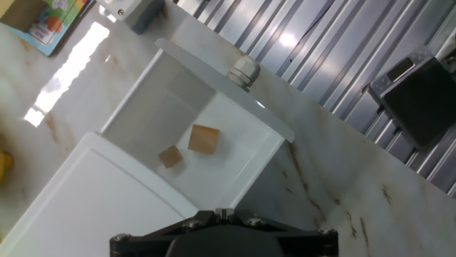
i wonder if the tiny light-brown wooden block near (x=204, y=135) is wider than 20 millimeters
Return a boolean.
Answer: true
